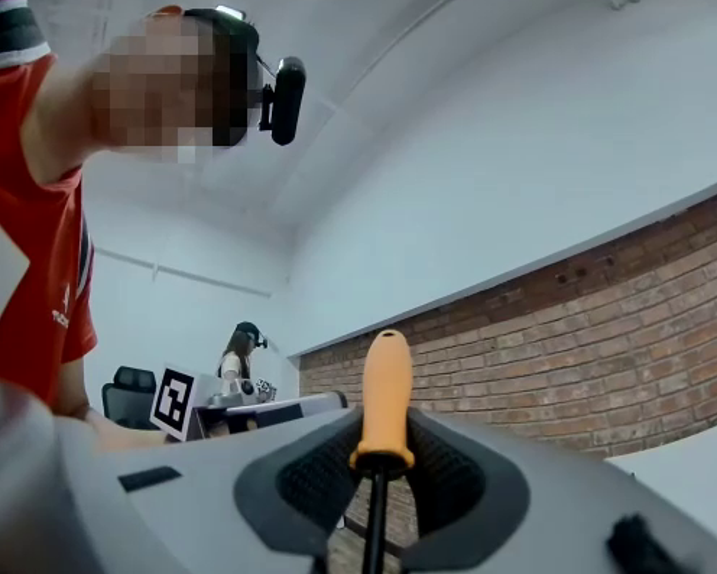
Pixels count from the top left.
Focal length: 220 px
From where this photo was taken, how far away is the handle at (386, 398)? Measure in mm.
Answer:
That's 97 mm.
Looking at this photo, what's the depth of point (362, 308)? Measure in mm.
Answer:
About 1381 mm from the camera.
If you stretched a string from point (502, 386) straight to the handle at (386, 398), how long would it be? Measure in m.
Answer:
0.900 m or so.
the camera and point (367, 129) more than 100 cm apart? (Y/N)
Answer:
Y
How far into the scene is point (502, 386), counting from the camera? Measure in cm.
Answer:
Maybe 71.1 cm.
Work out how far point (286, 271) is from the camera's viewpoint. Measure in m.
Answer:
It's 2.754 m away.
